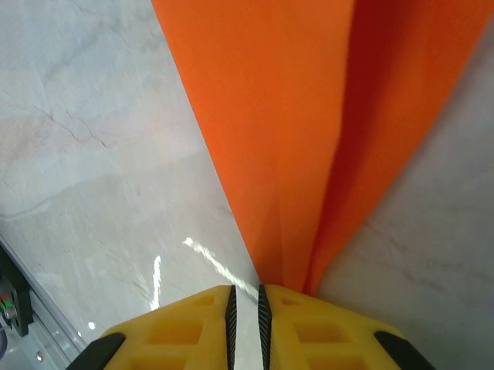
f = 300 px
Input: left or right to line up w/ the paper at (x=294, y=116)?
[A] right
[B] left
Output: A
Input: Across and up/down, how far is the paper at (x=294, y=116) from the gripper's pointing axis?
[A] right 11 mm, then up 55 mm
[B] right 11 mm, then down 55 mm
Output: A
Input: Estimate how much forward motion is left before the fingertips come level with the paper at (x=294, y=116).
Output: 6 mm.
